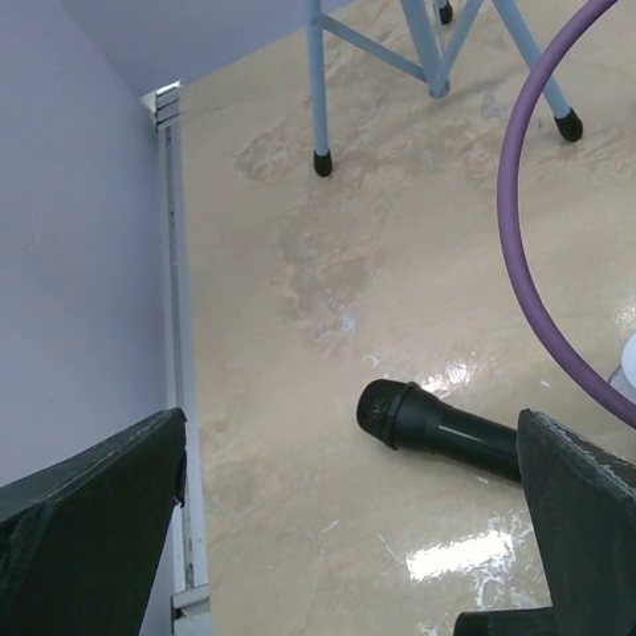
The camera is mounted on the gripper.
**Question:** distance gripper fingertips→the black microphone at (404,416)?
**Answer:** 9.8 in

